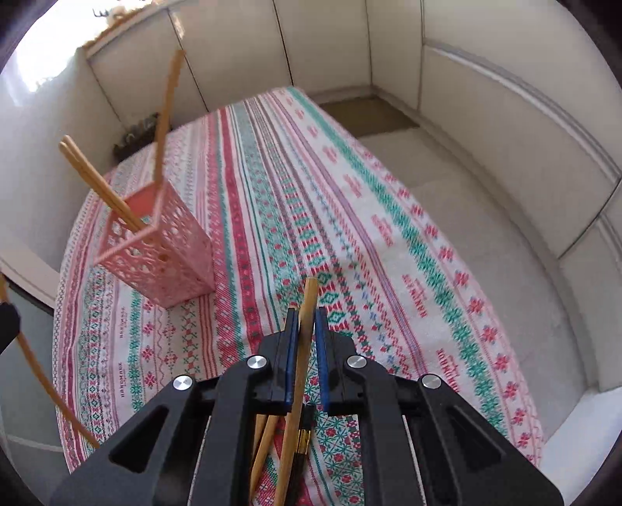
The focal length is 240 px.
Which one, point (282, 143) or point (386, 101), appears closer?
point (282, 143)

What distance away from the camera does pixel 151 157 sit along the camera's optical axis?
0.414 m

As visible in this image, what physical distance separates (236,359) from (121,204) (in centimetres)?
18.2

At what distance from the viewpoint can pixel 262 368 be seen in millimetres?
74

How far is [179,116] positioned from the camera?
854 millimetres

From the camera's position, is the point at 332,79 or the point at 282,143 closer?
the point at 282,143

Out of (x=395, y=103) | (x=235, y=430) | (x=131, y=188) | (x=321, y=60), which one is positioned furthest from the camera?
(x=395, y=103)

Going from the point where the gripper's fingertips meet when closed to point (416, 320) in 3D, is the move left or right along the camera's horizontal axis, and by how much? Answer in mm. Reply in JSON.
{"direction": "right", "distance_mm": 90}

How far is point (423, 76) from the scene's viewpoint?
61.9 cm

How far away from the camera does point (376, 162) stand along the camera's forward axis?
11.55 inches

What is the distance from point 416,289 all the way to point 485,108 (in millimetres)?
672

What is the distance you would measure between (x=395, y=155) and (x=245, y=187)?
0.677 meters

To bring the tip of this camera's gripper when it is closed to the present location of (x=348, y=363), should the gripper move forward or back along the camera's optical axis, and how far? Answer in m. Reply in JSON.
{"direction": "back", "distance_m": 0.053}

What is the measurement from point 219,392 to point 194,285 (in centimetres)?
17.3

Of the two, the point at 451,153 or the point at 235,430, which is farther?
the point at 451,153

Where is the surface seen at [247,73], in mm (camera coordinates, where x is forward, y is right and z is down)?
(804, -260, -808)

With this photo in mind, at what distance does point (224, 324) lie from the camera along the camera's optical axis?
209mm

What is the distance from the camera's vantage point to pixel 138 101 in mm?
698

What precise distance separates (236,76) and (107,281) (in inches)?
38.82

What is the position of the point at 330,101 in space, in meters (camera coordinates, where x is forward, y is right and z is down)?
(1.043, 0.120, -0.802)

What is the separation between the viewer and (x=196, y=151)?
381 millimetres

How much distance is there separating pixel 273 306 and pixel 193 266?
7.9 centimetres

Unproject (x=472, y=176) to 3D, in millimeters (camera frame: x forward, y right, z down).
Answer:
(673, 593, -291)

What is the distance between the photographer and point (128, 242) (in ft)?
0.467

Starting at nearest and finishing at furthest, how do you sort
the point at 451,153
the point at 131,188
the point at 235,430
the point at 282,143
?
the point at 235,430, the point at 282,143, the point at 131,188, the point at 451,153

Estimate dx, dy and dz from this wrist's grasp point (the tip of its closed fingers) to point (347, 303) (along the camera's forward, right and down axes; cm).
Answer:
(7.0, 3.3, 0.3)

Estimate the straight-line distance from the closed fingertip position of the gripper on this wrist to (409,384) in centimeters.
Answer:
6.9
